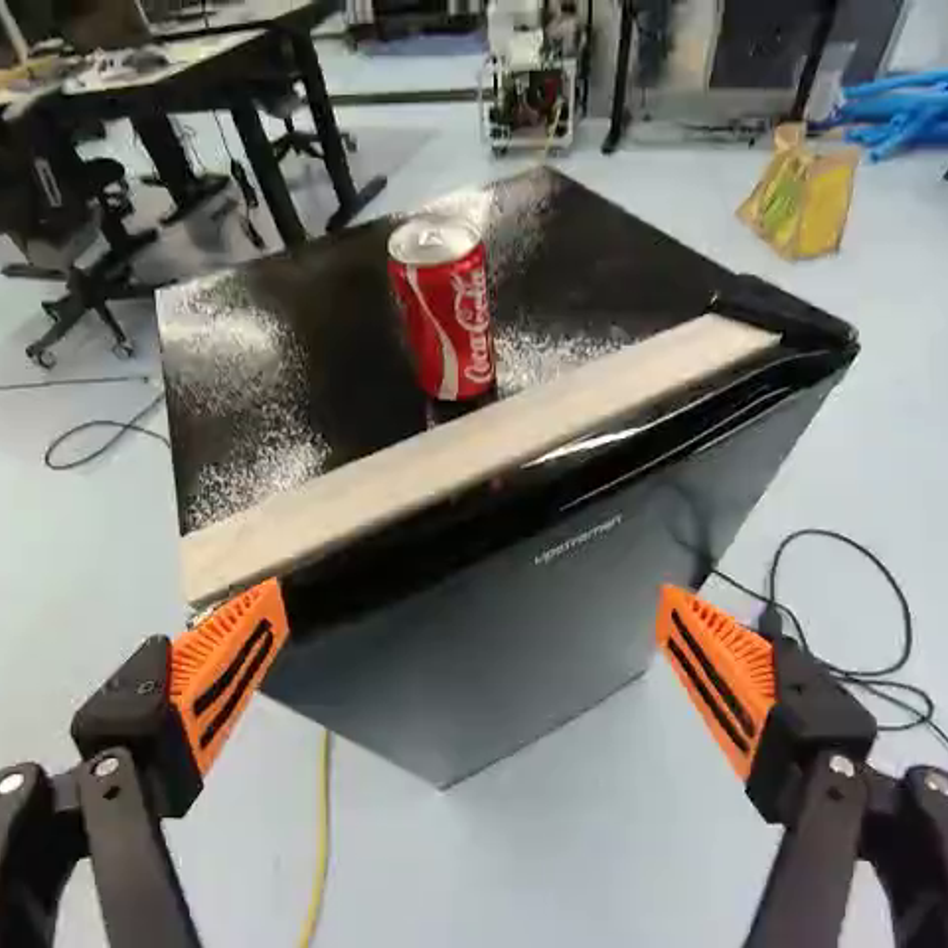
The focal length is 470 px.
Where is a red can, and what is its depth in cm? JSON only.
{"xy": [451, 315], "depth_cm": 28.4}
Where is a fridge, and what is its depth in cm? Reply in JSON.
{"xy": [510, 632], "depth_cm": 41.3}
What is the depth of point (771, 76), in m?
2.43
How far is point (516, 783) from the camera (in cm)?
86.2
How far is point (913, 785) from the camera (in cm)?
10.1
